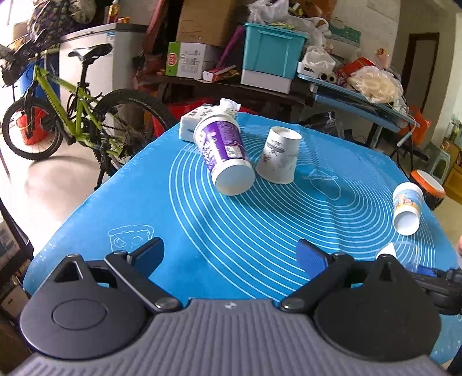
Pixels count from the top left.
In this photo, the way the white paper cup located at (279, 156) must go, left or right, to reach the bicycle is left.
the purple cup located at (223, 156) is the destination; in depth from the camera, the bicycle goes closer
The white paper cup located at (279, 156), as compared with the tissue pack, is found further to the right in the image.
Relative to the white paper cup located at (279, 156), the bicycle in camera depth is farther.
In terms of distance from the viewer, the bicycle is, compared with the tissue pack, farther.
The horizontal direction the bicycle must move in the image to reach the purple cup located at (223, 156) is right.
